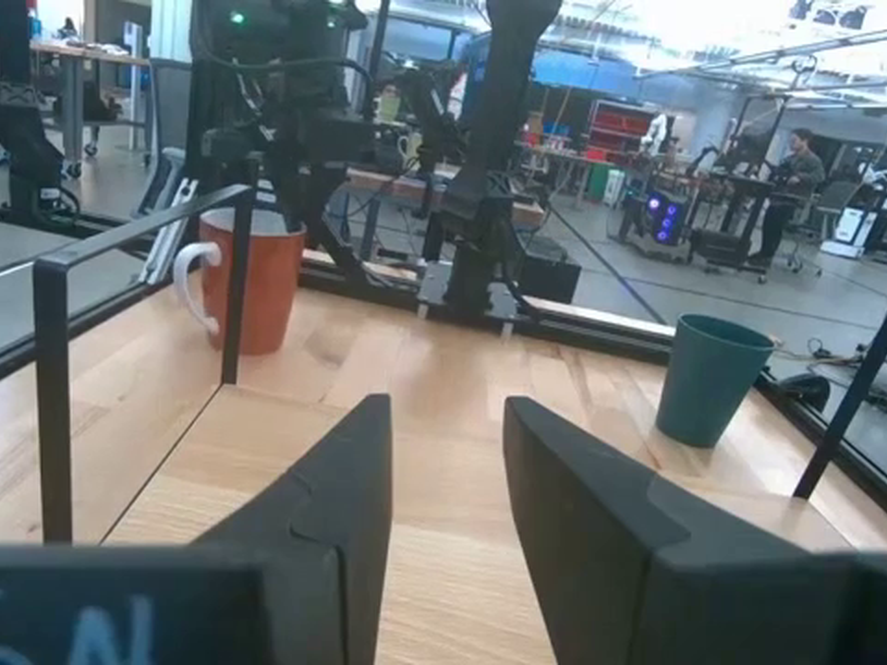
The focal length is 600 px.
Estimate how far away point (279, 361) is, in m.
0.544
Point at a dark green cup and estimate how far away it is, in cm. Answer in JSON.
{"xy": [719, 350], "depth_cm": 50.6}
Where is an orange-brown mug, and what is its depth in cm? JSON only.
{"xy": [276, 242], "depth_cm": 51.1}
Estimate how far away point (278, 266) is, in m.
0.524
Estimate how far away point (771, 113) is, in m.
4.435
